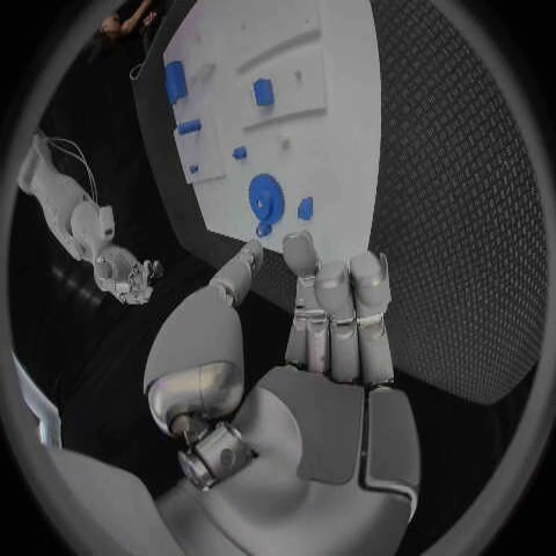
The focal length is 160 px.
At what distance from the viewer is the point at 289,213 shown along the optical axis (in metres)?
0.206

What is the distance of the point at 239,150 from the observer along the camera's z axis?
181 mm

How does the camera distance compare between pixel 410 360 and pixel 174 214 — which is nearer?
pixel 410 360

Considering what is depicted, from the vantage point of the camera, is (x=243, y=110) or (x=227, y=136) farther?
(x=227, y=136)

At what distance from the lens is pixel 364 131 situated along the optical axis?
107 mm

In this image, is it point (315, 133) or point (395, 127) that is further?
point (315, 133)

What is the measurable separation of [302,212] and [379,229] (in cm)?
8.8

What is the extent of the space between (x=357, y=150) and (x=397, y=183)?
0.047 m

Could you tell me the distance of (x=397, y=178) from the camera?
0.112m

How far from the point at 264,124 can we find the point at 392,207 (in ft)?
0.535

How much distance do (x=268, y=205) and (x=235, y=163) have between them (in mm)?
85

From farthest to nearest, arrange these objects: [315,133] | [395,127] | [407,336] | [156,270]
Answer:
1. [156,270]
2. [407,336]
3. [315,133]
4. [395,127]

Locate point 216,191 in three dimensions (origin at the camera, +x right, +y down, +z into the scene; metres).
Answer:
(-0.127, -0.137, 0.273)

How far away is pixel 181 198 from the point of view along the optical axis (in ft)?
1.278

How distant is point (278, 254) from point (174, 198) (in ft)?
1.385

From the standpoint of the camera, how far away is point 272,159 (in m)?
0.175

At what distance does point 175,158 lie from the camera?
0.303m

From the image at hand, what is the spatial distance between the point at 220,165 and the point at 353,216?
21.2cm

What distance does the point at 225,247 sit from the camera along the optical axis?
1.211 feet

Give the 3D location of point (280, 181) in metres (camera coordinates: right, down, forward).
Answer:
(0.000, -0.100, 0.186)

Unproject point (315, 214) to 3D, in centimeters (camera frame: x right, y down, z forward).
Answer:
(4.2, -6.3, 18.4)

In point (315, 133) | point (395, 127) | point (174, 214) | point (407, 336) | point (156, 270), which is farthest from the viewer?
point (174, 214)

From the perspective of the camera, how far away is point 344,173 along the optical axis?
0.139m
